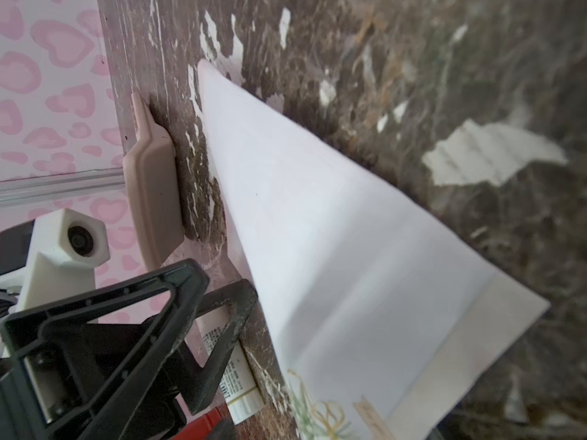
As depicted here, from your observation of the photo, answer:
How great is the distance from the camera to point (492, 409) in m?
0.069

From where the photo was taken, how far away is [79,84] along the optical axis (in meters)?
0.611

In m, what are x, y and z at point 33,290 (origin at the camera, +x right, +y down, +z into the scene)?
(-0.136, 0.035, 0.179)

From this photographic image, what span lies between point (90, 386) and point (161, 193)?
0.583ft

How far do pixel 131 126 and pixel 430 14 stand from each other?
52.2 centimetres

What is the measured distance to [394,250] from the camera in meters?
0.084

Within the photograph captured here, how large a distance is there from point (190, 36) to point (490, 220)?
0.639 feet

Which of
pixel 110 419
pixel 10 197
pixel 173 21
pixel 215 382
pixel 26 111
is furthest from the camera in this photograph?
pixel 10 197

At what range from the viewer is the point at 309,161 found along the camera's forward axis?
11.1 centimetres

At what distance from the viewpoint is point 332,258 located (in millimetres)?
107

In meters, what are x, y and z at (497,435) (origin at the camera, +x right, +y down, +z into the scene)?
(0.052, 0.051, 0.070)

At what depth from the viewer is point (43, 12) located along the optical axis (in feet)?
1.692

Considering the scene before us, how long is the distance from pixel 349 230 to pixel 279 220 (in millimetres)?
42

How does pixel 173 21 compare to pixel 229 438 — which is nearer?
pixel 229 438

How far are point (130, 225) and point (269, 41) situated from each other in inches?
28.77

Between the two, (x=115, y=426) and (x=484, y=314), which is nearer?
(x=484, y=314)

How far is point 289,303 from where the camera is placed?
0.433 feet

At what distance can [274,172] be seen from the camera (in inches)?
5.14

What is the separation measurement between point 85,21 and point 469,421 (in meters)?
0.684

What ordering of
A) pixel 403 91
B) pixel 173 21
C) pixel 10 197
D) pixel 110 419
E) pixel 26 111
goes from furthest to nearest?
pixel 10 197 → pixel 26 111 → pixel 173 21 → pixel 110 419 → pixel 403 91

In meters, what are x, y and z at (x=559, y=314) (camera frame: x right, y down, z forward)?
(0.052, 0.017, 0.053)

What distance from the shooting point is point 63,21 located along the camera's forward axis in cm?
53.2

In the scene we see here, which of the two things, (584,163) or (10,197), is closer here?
(584,163)
